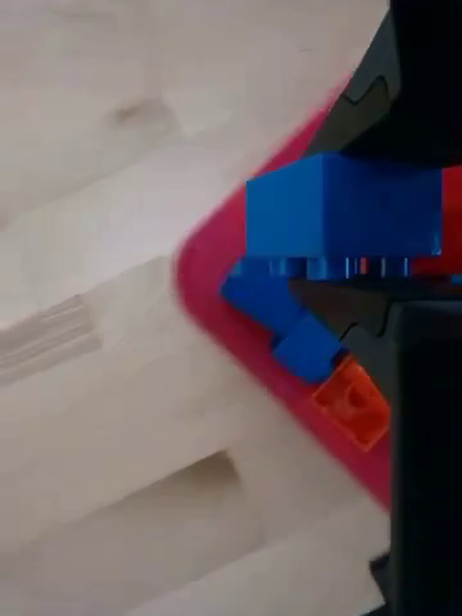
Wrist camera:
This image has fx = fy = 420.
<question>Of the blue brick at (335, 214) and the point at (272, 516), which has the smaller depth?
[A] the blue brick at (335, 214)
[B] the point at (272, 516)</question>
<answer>[A]</answer>
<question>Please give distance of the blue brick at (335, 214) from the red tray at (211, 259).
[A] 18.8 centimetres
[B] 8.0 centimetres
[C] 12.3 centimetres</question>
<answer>[C]</answer>
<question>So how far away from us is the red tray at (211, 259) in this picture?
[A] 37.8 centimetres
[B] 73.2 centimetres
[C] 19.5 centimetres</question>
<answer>[C]</answer>
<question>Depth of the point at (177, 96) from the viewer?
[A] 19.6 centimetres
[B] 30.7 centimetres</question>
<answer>[A]</answer>
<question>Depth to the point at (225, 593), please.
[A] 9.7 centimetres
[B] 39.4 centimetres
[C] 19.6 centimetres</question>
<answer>[C]</answer>
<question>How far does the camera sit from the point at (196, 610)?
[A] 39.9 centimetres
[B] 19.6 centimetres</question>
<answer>[B]</answer>
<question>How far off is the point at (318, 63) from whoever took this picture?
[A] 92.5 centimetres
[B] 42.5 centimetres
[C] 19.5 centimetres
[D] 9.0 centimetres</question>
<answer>[C]</answer>
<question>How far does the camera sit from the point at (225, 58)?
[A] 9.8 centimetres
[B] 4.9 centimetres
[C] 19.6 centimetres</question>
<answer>[C]</answer>
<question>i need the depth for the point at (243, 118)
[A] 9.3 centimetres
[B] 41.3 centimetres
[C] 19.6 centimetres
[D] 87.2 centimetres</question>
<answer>[C]</answer>
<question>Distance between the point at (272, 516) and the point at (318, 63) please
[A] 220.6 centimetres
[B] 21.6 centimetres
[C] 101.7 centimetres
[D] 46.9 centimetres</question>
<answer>[B]</answer>
